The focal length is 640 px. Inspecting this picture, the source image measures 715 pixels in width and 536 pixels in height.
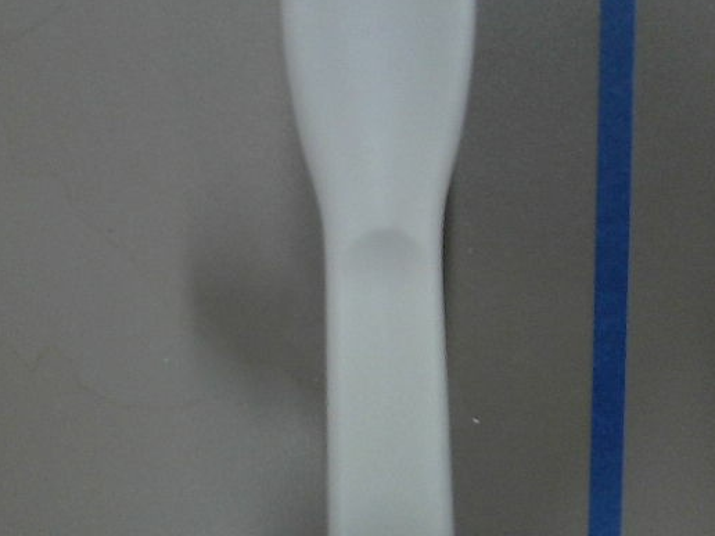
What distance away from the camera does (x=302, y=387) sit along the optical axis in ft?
0.695

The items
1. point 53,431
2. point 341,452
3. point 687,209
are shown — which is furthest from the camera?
point 53,431

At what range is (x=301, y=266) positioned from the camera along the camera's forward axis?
0.208m

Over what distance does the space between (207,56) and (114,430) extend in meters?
0.130

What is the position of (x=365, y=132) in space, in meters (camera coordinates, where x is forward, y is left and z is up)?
(0.127, -0.001, 0.027)

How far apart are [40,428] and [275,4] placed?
16.5 centimetres

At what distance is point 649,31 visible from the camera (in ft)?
0.637

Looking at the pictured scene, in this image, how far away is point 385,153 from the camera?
0.128 meters

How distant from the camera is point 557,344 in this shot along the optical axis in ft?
0.670

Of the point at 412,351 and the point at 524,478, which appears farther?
the point at 524,478

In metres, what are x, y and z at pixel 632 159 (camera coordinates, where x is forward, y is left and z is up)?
(0.198, -0.083, 0.033)

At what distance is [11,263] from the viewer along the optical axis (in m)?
0.216

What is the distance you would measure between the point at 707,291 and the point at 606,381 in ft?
0.133

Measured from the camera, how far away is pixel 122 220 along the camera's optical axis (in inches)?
8.33

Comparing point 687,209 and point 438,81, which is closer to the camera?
point 438,81

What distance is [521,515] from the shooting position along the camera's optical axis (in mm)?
210

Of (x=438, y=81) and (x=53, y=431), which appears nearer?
(x=438, y=81)

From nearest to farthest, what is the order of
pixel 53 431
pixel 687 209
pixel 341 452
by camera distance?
pixel 341 452 < pixel 687 209 < pixel 53 431

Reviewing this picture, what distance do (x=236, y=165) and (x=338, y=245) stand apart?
0.289 ft

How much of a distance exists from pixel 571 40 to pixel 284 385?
0.140 metres

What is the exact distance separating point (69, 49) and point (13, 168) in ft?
0.147

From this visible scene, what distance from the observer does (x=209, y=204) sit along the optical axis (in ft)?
0.684

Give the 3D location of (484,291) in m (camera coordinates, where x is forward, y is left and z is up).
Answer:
(0.205, -0.040, -0.007)
